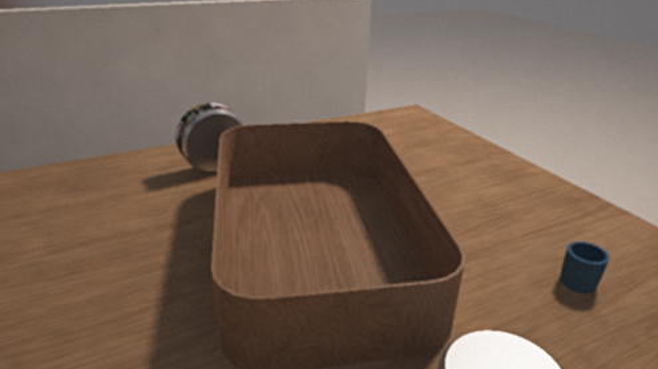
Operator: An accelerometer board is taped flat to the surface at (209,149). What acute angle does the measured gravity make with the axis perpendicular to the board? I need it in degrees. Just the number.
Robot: 90
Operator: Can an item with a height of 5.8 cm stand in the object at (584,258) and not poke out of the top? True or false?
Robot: false
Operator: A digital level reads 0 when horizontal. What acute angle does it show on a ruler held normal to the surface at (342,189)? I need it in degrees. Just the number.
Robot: 90
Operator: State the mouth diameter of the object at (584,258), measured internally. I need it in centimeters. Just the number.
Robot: 3.0
